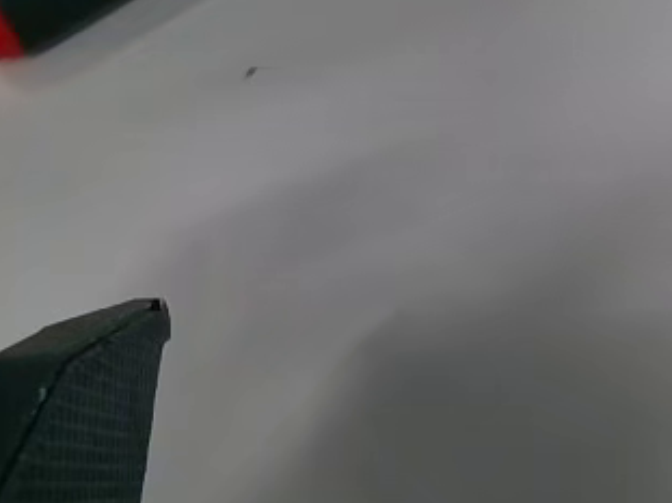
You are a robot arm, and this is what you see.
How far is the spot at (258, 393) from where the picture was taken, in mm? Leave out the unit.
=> 116
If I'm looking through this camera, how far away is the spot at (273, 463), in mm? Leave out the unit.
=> 110
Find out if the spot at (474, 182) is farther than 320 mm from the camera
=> no
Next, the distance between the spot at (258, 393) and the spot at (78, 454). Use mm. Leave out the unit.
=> 43
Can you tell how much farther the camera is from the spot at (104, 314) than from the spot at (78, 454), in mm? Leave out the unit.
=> 22
